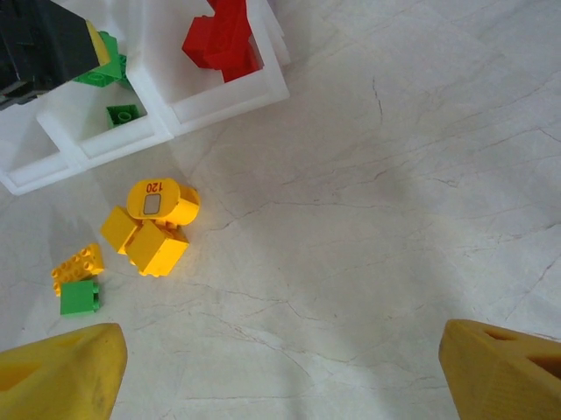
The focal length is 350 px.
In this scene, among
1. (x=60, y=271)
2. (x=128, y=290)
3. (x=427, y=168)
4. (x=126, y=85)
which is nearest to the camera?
(x=427, y=168)

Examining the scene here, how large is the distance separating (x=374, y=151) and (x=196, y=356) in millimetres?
227

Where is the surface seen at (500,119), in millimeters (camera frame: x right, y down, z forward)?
(159, -65, 243)

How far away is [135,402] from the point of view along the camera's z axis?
0.307 meters

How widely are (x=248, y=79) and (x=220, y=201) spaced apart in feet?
0.367

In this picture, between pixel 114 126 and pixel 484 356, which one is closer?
pixel 484 356

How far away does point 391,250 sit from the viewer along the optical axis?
25.1 cm

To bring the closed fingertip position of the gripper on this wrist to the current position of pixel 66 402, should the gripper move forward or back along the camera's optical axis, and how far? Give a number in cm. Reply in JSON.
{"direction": "back", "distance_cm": 2.4}

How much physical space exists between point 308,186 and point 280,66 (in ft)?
0.421

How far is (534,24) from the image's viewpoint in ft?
0.817

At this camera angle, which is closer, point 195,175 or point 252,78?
point 252,78

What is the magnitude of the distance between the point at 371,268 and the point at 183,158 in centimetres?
21.7

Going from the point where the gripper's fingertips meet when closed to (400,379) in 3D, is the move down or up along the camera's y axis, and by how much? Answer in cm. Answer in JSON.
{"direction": "down", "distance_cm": 7.8}

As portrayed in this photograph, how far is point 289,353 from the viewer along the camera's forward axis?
0.263 m

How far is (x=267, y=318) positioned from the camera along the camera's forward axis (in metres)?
0.276

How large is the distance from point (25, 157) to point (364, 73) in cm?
40.4

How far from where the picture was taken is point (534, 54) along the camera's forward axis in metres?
0.244

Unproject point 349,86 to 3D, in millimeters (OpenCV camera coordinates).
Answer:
(63, -109, 298)

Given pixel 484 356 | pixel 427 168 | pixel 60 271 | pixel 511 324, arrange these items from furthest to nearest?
pixel 60 271 > pixel 427 168 > pixel 511 324 > pixel 484 356

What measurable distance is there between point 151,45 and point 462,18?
26.1 cm

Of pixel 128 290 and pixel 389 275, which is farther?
pixel 128 290

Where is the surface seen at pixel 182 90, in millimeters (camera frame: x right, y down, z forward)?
(-91, -118, 334)

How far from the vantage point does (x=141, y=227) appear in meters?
0.313

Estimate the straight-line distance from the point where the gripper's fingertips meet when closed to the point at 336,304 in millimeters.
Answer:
174

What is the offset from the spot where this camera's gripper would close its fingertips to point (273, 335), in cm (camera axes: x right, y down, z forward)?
(-0.3, 6.3, 17.8)

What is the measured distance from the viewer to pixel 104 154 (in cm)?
35.1

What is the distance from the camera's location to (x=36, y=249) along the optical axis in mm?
417
